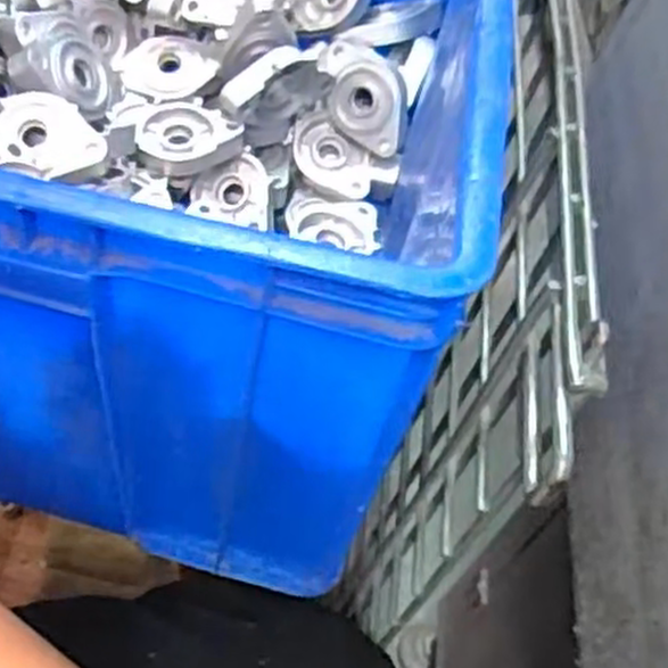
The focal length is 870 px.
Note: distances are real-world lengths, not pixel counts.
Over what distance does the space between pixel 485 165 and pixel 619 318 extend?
0.144 m

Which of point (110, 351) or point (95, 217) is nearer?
point (95, 217)

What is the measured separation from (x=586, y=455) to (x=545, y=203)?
13.8 cm

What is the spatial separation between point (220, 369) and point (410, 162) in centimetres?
40.6

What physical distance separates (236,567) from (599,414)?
9.21 inches

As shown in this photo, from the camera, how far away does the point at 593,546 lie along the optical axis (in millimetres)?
471

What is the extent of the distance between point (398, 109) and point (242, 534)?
0.398 metres

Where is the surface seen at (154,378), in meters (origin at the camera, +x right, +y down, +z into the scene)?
(-0.092, 0.023, 0.434)

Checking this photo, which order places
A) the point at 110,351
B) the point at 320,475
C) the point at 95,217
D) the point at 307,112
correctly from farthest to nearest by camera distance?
the point at 307,112
the point at 320,475
the point at 110,351
the point at 95,217

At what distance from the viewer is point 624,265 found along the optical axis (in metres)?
0.500

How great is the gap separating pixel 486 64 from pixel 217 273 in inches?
7.79

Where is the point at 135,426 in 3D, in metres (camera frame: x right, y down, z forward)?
(-0.110, 0.051, 0.469)

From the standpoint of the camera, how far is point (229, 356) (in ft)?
1.330

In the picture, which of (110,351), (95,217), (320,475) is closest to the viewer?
(95,217)

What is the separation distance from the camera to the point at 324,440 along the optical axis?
44.4 centimetres

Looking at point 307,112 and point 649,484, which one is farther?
point 307,112

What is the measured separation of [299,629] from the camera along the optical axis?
1.725ft

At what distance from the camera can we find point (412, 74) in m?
0.777

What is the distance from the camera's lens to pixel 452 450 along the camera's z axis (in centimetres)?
48.1

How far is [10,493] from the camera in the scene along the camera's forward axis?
0.547m

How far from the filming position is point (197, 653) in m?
0.483

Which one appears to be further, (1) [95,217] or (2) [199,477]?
(2) [199,477]

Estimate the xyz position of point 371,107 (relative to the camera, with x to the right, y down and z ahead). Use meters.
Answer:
(0.027, -0.190, 0.748)
